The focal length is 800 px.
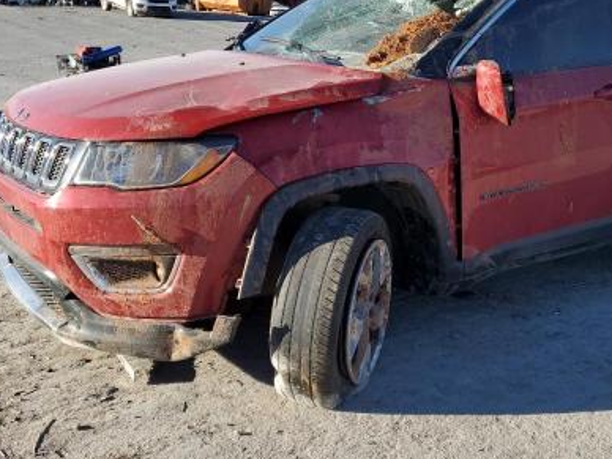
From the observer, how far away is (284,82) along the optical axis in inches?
121

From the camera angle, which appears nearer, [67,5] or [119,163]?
[119,163]

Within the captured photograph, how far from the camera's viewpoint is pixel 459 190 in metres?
3.35

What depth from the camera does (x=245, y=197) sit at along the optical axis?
278 cm

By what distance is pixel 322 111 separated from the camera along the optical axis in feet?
9.72

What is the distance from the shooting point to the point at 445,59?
333cm

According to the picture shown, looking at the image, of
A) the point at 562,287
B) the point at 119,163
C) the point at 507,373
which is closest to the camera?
the point at 119,163

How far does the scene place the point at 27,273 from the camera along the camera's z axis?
3.29 meters

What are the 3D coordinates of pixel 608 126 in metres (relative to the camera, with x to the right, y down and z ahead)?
(1.50, -0.51, 3.83)

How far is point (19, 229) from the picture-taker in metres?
3.11

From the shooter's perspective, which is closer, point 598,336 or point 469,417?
point 469,417

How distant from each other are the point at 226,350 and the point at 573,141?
6.20 feet

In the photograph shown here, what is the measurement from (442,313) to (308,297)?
1358 mm

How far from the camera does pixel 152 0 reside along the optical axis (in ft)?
113

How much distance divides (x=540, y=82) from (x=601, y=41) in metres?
0.58

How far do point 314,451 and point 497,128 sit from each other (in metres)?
1.57

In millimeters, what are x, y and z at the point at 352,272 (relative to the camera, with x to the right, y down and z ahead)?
(171, 155, 2914)

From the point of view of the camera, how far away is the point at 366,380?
10.6 feet

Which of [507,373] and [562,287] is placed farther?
[562,287]

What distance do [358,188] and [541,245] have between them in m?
1.05

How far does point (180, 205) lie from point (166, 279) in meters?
0.28

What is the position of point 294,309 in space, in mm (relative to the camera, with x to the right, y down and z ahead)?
(-40, 285, 2866)

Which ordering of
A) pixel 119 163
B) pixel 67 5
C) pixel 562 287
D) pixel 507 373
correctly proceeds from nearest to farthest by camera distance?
1. pixel 119 163
2. pixel 507 373
3. pixel 562 287
4. pixel 67 5
